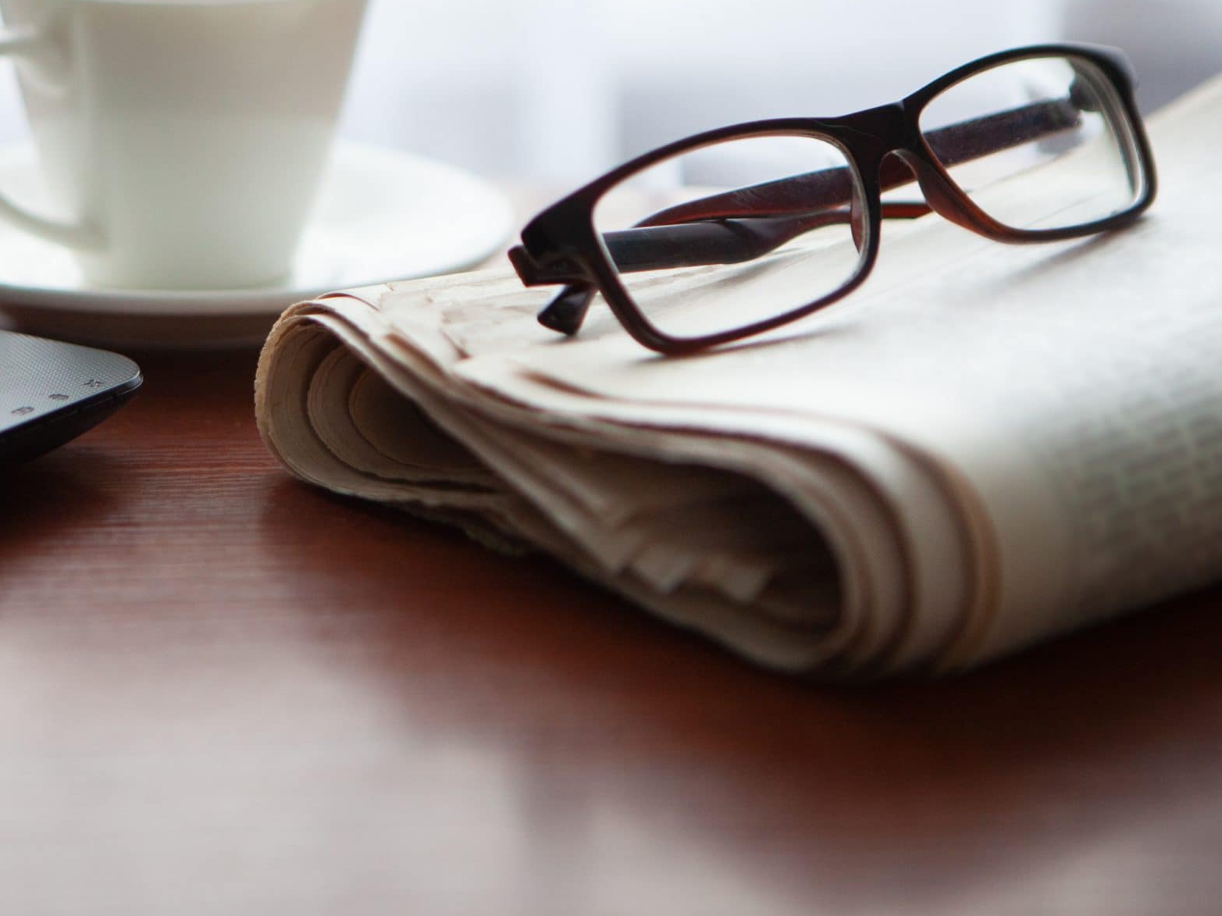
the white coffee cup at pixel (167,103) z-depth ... 56 cm
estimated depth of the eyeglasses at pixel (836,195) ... 49 cm
